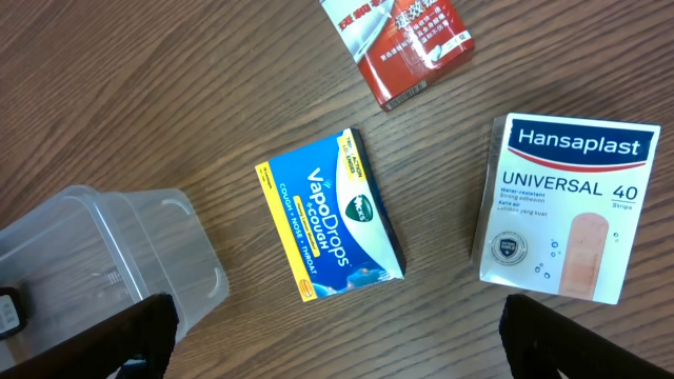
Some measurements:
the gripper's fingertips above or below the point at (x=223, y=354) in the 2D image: above
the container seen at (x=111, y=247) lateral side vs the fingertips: left
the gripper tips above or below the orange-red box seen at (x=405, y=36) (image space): below
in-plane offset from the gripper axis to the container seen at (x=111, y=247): 0.142 m to the left, 0.052 m down
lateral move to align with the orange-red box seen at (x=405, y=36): 0.046 m to the right
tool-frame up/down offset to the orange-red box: 0.069 m up
